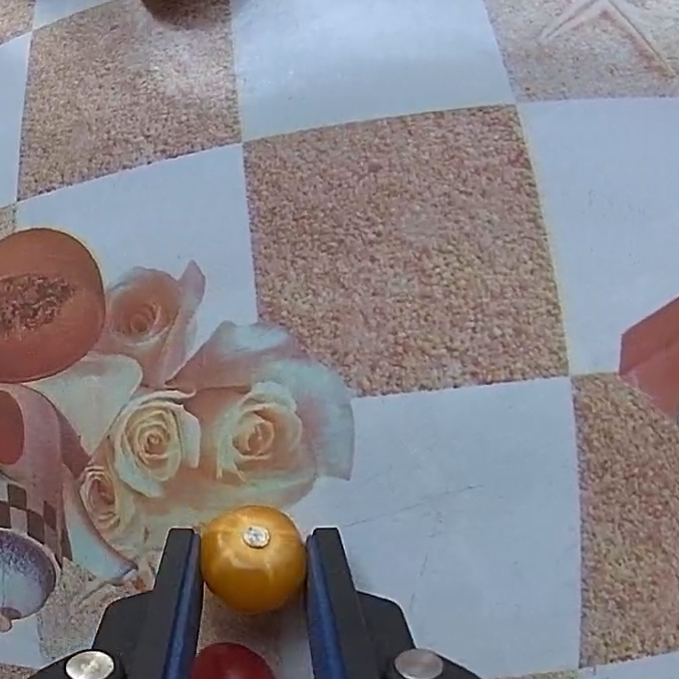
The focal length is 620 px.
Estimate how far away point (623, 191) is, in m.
0.114
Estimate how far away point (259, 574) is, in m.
0.115
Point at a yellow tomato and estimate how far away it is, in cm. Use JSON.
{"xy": [251, 550], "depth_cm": 11.6}
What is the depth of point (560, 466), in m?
0.115
